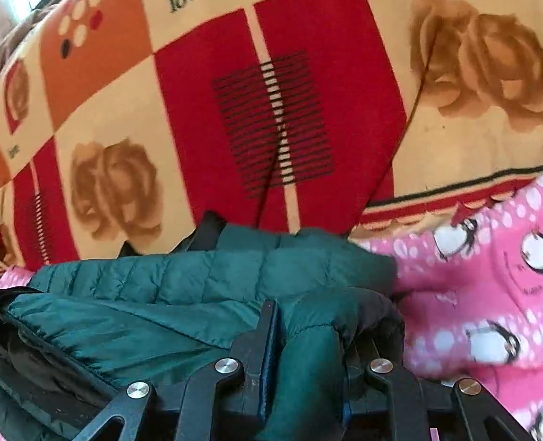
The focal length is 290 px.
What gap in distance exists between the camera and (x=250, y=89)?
11.52 inches

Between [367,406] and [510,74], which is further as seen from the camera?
[510,74]

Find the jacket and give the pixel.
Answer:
(200, 283)

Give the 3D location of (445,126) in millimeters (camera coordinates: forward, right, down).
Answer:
(253, 178, -100)

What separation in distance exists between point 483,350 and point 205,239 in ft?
0.942

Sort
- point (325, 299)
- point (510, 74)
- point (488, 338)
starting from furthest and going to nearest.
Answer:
point (510, 74), point (488, 338), point (325, 299)

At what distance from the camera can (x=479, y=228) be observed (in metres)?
0.227

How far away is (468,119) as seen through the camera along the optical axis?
0.799ft

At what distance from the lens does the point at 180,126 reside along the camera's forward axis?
1.058ft

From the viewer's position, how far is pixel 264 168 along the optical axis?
309 mm

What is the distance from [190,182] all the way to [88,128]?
20.5 centimetres

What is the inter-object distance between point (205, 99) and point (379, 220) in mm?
233

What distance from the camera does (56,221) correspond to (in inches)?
17.11

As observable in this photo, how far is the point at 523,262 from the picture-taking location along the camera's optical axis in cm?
19.1

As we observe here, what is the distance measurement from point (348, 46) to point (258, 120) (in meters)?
0.125

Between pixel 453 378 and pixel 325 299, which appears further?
pixel 453 378

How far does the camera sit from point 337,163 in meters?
0.289

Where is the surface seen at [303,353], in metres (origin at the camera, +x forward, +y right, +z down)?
(0.085, 0.010, 0.042)
